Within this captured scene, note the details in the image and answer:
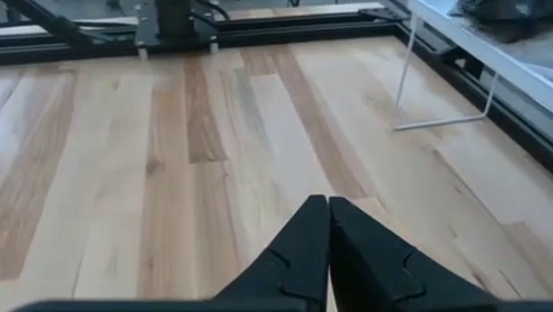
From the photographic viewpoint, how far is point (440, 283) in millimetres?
63

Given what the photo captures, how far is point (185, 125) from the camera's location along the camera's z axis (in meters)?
0.496

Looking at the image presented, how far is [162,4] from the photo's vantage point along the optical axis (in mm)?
622

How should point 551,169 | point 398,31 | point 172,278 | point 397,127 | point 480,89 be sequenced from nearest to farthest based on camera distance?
point 172,278, point 551,169, point 397,127, point 480,89, point 398,31

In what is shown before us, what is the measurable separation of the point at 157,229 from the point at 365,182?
199 millimetres

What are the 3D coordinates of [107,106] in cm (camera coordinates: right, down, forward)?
(-21.0, -6.2, 53.0)

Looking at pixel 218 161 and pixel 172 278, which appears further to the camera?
pixel 218 161

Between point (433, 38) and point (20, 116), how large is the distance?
0.590 m

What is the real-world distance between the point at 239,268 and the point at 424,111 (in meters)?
0.316

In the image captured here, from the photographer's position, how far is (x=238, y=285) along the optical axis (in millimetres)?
64

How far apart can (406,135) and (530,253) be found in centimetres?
18.2

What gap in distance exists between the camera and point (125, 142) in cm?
46.7

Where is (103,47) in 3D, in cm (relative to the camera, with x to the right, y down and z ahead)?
(-26.0, -16.3, 63.8)

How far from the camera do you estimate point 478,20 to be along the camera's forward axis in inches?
12.05

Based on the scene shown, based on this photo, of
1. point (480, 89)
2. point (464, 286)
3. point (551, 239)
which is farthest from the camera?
point (480, 89)

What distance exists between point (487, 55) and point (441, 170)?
6.13 inches

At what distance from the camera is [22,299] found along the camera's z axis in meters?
0.313

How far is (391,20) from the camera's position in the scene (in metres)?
0.730

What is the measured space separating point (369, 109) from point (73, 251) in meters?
0.358

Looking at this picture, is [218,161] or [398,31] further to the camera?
[398,31]

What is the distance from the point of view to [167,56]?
64.4cm

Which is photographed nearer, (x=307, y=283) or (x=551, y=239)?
(x=307, y=283)

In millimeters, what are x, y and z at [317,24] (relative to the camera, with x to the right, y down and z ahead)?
(72, -229, 730)
